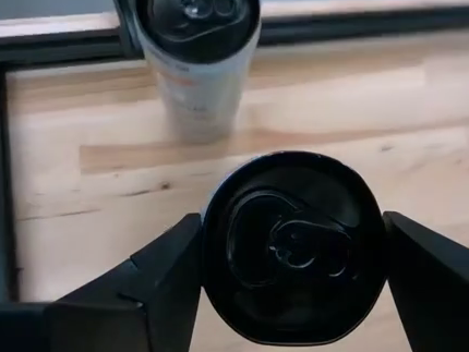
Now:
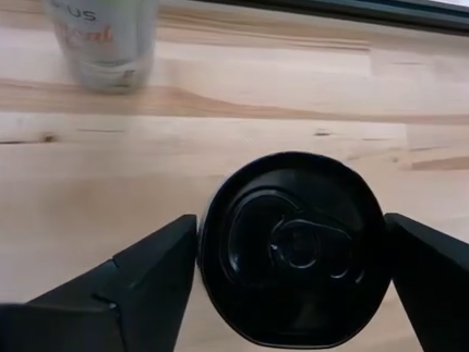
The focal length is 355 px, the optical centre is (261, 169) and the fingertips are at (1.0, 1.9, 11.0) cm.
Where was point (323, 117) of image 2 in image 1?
[386, 133]
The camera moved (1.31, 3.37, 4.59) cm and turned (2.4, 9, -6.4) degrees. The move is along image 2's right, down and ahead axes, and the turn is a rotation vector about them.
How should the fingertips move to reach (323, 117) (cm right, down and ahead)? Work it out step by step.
In image 1: (386, 133)
Lens distortion: small
Corrected for the turn = (386, 133) rotated by (-2.4, -9, 6.4) degrees = (328, 160)
Shift in y = 160 - 117 = 43 px
Pixels from centre = 160 - 169 = -9 px
Depth = (focal length * move down - pixels from centre * move ahead) / shift = (355 * 3.37 - (-9) * 4.59) / 43 = (1196.35 - (-41.31)) / 43 = 1237.66 / 43 = 28.8 cm
Right of the camera = (x - centre x) * depth / focal length = (323 - 261) * 28.8 / 355 = 5.0 cm
Down from the camera = (y - centre y) * depth / focal length = (117 - 169) * 28.8 / 355 = -4.2 cm
From the fingertips = (right, down, depth) - fingertips = (5.0, -4.2, 28.8) - (1.0, 1.9, 11.0) = (4.0, -6.1, 17.8) cm
Between the fingers? no
